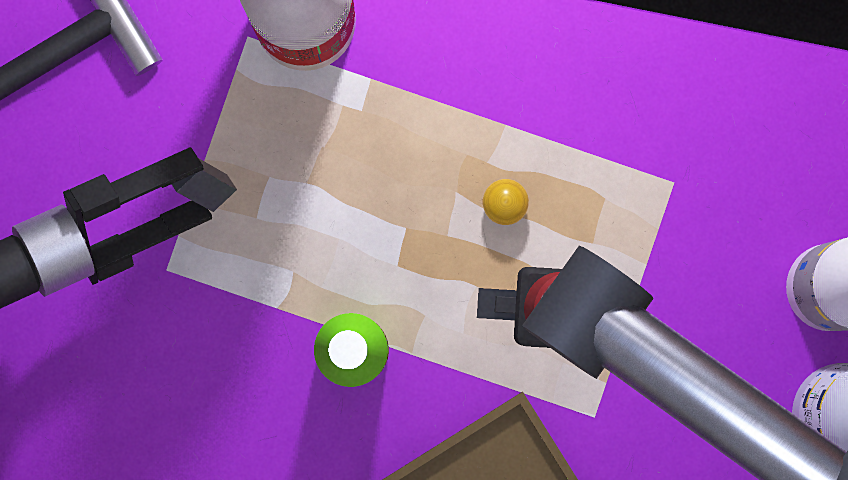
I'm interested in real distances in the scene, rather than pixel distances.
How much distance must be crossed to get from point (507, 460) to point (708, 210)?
278 millimetres

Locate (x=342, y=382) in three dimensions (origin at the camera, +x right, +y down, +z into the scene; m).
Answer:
(-0.066, 0.115, 2.105)

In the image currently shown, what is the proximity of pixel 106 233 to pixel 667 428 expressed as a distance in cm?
51.4

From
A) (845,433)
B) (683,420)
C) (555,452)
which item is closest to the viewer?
(683,420)

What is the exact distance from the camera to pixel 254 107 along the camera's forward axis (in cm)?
226.1

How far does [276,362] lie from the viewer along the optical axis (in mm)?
2252

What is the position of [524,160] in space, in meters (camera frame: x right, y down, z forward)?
(0.087, -0.069, 2.261)

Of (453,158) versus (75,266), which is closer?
(75,266)

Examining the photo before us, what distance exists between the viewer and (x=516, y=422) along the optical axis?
2.248 metres

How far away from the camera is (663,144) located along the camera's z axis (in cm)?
226.2

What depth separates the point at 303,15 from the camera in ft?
6.583

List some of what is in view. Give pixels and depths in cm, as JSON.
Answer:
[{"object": "bottle", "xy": [351, 350], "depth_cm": 202.2}]

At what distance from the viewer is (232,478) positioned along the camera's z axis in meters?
2.248

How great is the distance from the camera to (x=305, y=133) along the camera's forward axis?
226.1 cm

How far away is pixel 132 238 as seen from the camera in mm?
2180

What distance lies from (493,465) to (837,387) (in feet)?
1.096

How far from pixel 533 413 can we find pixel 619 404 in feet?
0.252
